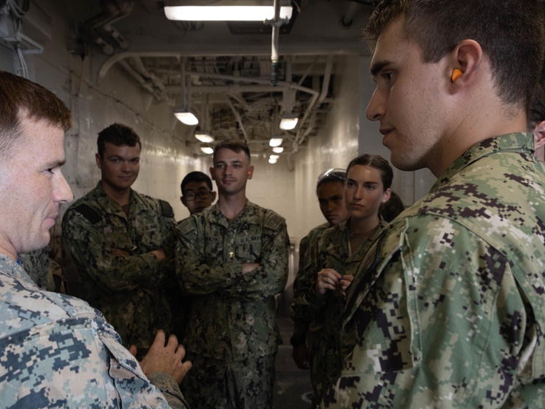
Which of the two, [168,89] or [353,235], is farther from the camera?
[168,89]

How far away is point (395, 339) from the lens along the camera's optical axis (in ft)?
2.55

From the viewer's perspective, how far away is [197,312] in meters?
2.68

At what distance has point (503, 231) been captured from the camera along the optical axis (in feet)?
2.53

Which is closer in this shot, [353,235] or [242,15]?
[353,235]

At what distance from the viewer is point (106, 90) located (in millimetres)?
5089

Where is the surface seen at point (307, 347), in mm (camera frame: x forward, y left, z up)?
(2510, -216, -892)

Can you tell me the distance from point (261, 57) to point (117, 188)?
4064 mm

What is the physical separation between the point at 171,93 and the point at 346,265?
677 cm

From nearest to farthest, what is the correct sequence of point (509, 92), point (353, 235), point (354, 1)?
1. point (509, 92)
2. point (353, 235)
3. point (354, 1)

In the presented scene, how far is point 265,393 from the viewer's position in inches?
100

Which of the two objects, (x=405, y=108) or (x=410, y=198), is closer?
(x=405, y=108)

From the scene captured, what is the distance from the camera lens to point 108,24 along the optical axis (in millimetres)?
4066

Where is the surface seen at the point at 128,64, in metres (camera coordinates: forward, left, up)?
(5.61, 2.07, 2.00)

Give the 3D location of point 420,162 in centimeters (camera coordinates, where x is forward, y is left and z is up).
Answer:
(103, -36, 10)

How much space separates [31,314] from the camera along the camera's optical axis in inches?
28.2

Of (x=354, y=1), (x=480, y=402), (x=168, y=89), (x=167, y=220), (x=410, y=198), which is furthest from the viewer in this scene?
(x=168, y=89)

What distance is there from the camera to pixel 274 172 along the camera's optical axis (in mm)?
17225

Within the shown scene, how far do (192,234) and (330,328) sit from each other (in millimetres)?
1090

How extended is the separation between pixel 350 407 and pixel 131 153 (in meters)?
2.48

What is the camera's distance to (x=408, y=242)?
2.63 feet

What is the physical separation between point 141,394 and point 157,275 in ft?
6.39

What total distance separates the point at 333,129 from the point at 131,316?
223 inches
